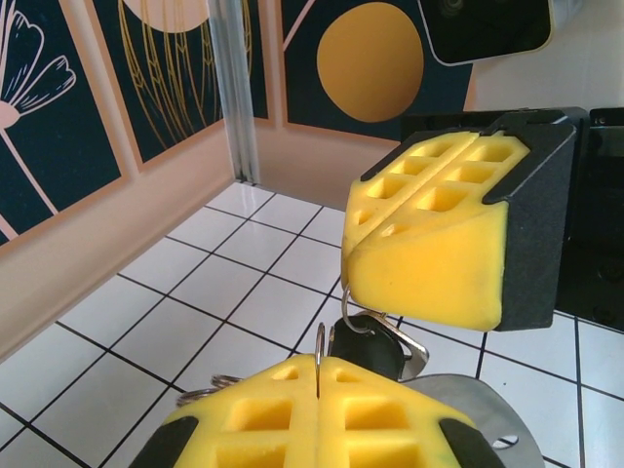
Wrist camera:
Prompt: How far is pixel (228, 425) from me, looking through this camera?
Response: It's about 64 millimetres away.

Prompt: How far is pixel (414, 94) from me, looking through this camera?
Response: It's about 605 millimetres away.

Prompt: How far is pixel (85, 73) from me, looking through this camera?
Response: It's about 483 millimetres away.

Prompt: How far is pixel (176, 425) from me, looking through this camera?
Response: It's about 62 millimetres away.

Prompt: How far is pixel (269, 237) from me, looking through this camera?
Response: It's about 630 millimetres away.

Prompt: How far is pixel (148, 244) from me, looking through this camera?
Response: It's about 627 millimetres away.

